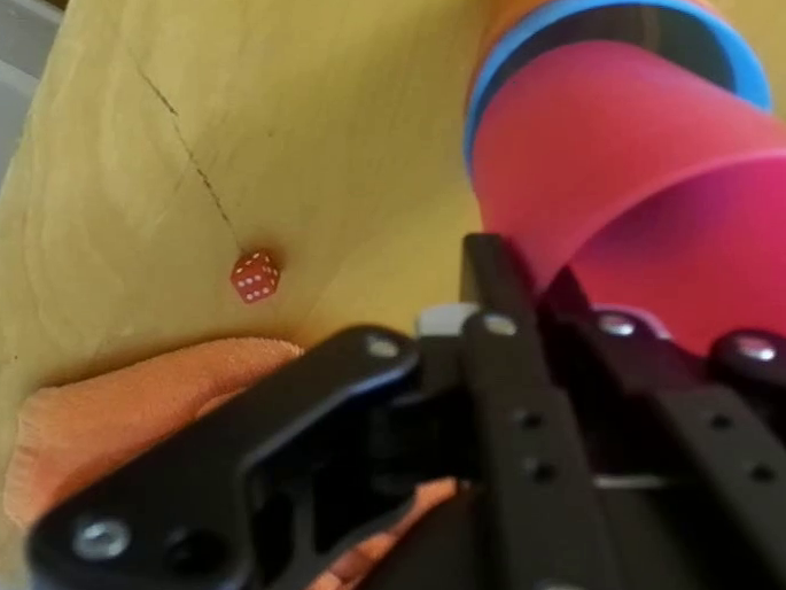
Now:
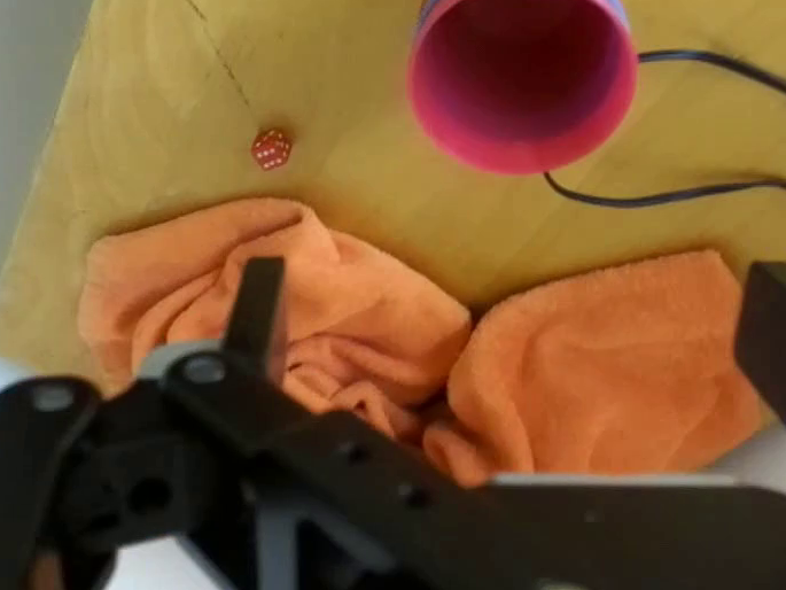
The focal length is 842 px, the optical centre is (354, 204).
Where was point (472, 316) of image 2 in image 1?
hidden
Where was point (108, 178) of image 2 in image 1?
[49, 315]
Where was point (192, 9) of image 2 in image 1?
[159, 101]
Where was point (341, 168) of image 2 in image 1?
[343, 298]
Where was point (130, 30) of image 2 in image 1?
[80, 128]
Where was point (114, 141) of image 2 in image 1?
[57, 268]
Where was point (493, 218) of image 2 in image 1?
hidden
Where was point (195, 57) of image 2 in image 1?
[162, 162]
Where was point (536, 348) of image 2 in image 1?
hidden
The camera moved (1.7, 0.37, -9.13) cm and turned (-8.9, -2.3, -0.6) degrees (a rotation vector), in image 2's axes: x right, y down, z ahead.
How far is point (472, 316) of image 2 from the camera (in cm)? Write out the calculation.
Same point in image 1: hidden, so can't triangulate
Depth by eye ≈ 52.3 cm
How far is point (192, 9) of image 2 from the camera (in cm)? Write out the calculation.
Same point in image 1: (159, 101)
Lens distortion: small
Without the rotation = (159, 101) rotated by (8.9, 2.3, 0.6) degrees = (191, -36)
Shift in y = -36 − 9 = -45 px
Pixels from centre = -36 − 204 = -240 px
Depth = (focal length × move down − pixels from centre × move ahead) ÷ shift = (842 × 0.37 − (-240) × (-9.13)) ÷ (-45) = (311.54 − 2191.2) ÷ (-45) = -1879.66 ÷ (-45) = 41.8 cm
